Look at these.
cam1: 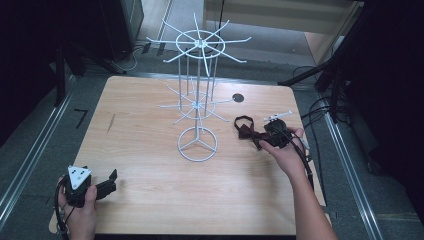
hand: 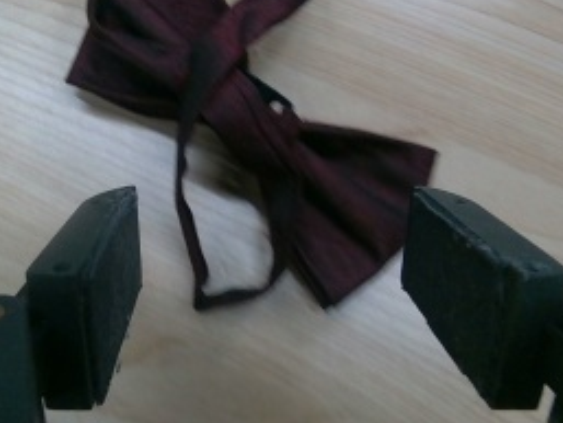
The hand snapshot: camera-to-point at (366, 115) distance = 166 millimeters
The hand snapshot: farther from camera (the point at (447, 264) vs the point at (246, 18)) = the point at (246, 18)
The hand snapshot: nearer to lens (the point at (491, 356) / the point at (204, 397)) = the point at (491, 356)
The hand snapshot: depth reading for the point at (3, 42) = 149 millimeters
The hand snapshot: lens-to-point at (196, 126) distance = 155 millimeters
